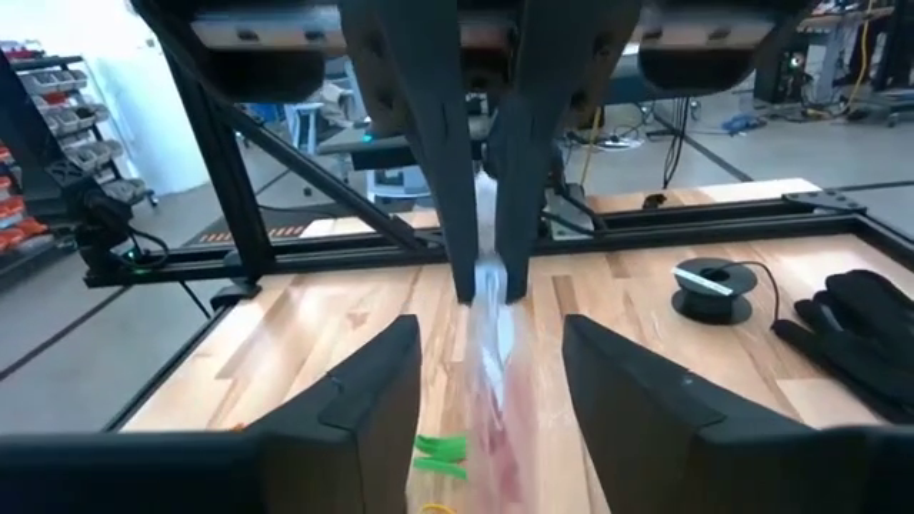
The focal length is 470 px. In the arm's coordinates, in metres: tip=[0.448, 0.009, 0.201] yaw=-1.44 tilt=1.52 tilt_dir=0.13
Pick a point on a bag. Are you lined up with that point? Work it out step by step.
Bag: pixel (493, 359)
Going straight down, the gripper lands at: (502, 369)
Error right in the picture ~ -0.003 m
Error up in the picture ~ 0.002 m
Picture right, in the arm's axes = (cos(yaw), sin(yaw)) = (cos(-1.44), sin(-1.44)) = (0.130, -0.991)
Picture up, in the arm's axes = (-sin(yaw), cos(yaw)) = (0.991, 0.130)
Move = error right * picture right + error up * picture up = -0.003 * (0.130, -0.991) + 0.002 * (0.991, 0.130) = (0.002, 0.003) m
New position = tip + move = (0.448, 0.009) + (0.002, 0.003) = (0.450, 0.012) m
Length of the move = sqrt(0.002**2 + 0.003**2) = 0.004 m
Lined up (within 0.02 m)? 0.004 < 0.02, so yes
